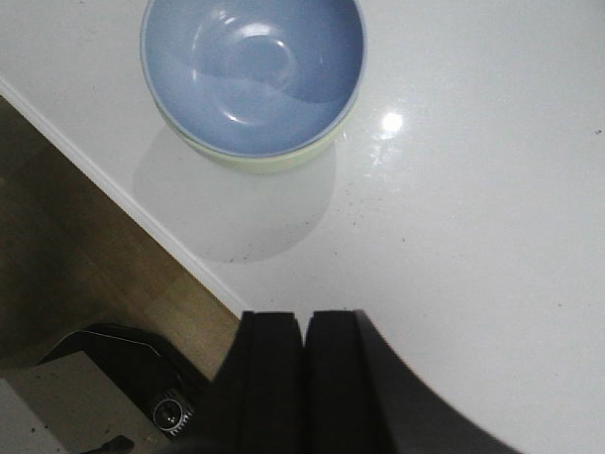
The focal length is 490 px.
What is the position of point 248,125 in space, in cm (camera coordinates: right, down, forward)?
(-3.8, -7.1, 34.0)

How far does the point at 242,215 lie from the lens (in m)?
0.337

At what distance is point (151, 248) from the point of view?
1143 millimetres

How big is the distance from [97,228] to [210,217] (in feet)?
3.035

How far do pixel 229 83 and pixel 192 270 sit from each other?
133mm

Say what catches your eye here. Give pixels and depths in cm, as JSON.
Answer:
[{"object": "wooden floor", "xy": [70, 279], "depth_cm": 111.7}]

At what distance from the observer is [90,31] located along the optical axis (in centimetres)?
38.5

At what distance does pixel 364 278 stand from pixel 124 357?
799mm

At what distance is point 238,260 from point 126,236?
0.906m

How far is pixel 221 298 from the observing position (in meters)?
0.320

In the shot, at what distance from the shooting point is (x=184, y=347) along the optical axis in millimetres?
1069

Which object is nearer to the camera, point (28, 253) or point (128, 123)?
point (128, 123)

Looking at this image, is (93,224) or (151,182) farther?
(93,224)

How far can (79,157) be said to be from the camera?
0.351 meters

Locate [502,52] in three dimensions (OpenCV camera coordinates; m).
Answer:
(0.157, -0.138, 0.387)

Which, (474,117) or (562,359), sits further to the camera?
(474,117)

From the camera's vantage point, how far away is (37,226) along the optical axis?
1158mm

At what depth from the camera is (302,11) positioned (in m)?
0.327
